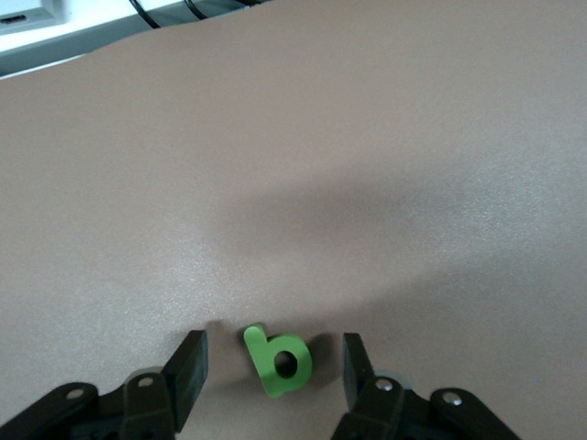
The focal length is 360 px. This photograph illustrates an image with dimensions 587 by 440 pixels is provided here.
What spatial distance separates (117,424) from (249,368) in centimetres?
6.9

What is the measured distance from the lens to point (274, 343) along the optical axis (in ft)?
0.520

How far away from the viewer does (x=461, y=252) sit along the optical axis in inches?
6.70

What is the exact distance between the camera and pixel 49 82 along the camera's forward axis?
7.09 inches

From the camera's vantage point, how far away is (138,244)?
6.71 inches

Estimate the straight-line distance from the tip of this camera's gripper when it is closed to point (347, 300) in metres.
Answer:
0.043

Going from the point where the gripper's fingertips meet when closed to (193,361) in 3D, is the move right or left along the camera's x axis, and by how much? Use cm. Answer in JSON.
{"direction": "left", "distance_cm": 2.9}

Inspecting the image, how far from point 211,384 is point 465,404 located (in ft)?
0.360

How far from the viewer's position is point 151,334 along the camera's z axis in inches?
6.52

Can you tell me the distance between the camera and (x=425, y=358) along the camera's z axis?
6.47 inches

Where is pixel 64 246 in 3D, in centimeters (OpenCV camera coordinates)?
(-11.2, 1.1, 17.0)

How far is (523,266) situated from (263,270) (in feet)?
0.409

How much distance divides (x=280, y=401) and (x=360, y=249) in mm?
80

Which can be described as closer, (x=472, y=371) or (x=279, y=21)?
(x=472, y=371)

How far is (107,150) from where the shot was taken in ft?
0.577

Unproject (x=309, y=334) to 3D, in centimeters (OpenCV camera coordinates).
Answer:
(0.6, 5.1, 16.6)

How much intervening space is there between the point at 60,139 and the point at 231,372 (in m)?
0.142

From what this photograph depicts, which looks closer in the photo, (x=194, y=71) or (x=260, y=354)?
(x=260, y=354)

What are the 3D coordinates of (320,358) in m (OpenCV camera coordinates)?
(0.011, 0.063, 0.165)

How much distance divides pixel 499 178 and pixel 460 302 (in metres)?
0.064

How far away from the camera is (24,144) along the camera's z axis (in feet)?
0.578

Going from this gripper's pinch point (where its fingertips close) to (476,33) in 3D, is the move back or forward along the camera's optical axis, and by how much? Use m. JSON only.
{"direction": "forward", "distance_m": 0.019}

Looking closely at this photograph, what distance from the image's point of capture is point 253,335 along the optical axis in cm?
15.9

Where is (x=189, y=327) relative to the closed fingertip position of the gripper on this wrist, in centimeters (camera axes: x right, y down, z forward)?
(-4.0, -1.4, 0.2)
